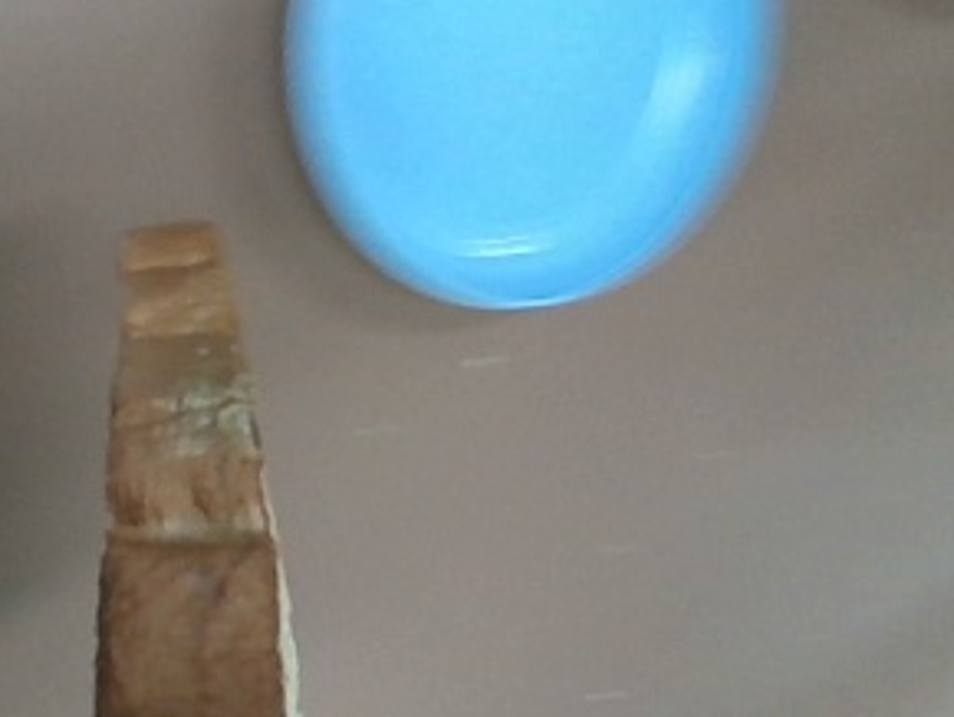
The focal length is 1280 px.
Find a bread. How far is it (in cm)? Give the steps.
Position in the image: (199, 656)
Edge pixels: (101, 670), (295, 662)
Size in pixels = √((295 − 101)² + (670 − 662)²) = 194 px
Physical size ≈ 1.8 cm
Depth = focal length × physical size ÷ size in pixels = 1280 × 1.8 ÷ 194 = 11.9 cm
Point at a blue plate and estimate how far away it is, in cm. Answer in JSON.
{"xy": [534, 4], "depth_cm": 47.9}
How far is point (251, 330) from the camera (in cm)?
48.0
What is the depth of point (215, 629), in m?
0.119
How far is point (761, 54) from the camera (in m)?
0.525
